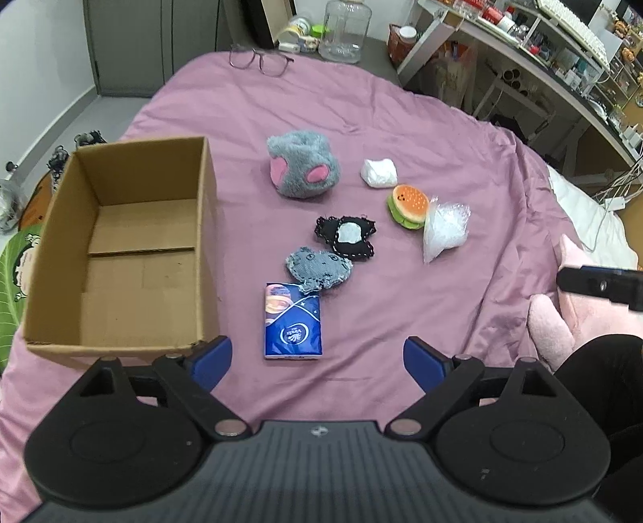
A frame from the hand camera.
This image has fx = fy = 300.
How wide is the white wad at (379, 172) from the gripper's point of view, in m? 0.050 m
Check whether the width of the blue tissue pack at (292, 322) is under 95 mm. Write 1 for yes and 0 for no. 1
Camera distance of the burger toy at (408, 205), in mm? 343 mm
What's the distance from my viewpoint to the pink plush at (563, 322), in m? 0.319 m
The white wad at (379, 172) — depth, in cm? 37.5 cm
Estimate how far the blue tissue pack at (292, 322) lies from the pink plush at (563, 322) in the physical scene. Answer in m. 0.380 m
